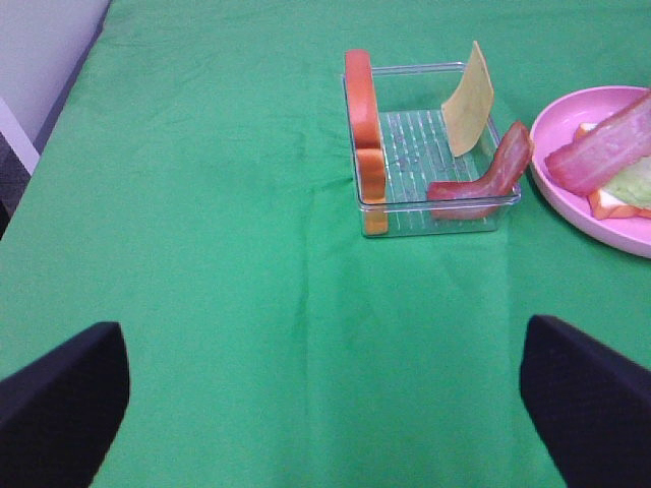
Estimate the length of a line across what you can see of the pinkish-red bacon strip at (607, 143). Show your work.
Actual size ≈ 4.4 cm
Edge pixels: (596, 126), (623, 168)
Size in the image = √((623 - 596)² + (168 - 126)²) = 50 px
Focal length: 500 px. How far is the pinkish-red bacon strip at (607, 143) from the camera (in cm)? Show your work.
Depth = focal length × actual size / size in the image = 500 × 4.4 / 50 = 44.0 cm
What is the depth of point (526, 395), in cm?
12.0
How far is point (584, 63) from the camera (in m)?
0.597
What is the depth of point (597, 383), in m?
0.093
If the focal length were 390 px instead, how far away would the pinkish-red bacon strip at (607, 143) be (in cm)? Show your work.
Depth = focal length × actual size / size in the image = 390 × 4.4 / 50 = 34.3 cm
